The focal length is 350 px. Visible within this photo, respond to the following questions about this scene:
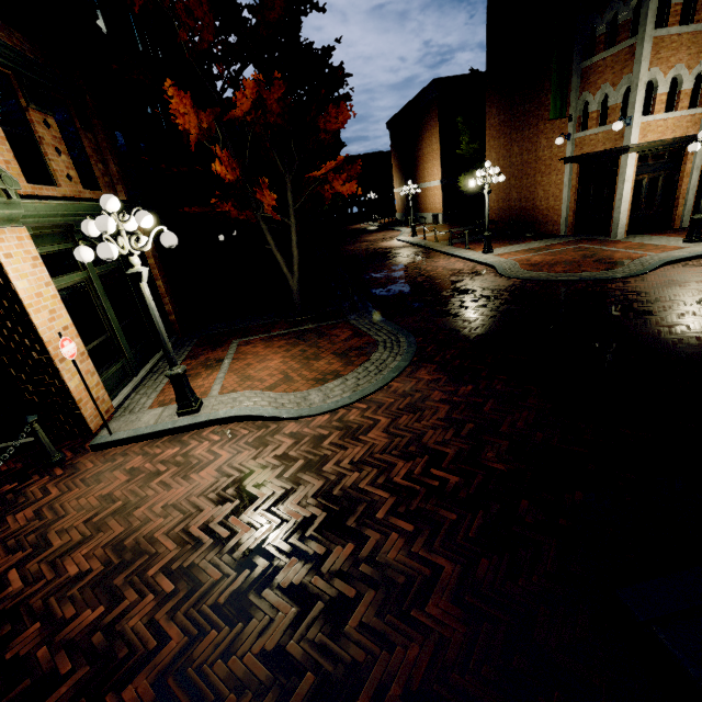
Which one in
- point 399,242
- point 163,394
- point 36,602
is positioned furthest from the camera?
point 399,242

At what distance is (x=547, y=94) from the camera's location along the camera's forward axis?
16.4 metres

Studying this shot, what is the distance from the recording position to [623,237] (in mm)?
14297

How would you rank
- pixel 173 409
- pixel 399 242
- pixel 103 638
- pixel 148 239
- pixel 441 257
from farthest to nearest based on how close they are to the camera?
pixel 399 242 > pixel 441 257 > pixel 173 409 > pixel 148 239 > pixel 103 638

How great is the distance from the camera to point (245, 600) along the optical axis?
3.28 metres

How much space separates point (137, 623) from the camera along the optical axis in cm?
323

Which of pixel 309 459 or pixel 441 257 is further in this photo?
pixel 441 257

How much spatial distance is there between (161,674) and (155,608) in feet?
2.05

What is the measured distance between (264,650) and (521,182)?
74.5 ft

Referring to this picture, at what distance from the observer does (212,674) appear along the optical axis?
278 centimetres

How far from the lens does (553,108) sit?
15.0 m

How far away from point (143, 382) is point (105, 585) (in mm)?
5287

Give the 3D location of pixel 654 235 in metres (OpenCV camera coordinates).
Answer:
(12.17, -4.64, 14.09)

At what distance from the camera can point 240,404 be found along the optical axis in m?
6.45

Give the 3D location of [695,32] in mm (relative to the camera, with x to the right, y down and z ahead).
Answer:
(11847, -10943, 12055)

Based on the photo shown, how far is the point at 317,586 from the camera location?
130 inches

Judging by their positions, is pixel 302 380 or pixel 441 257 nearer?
pixel 302 380

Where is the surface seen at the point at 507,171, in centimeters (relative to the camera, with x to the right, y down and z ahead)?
(912, -1047, 2048)

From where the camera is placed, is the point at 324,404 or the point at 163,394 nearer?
the point at 324,404

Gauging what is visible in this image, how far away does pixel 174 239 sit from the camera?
5.38 meters

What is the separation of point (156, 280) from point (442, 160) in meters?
26.4

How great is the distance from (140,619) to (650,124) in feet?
64.1

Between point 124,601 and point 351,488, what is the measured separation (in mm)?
2521
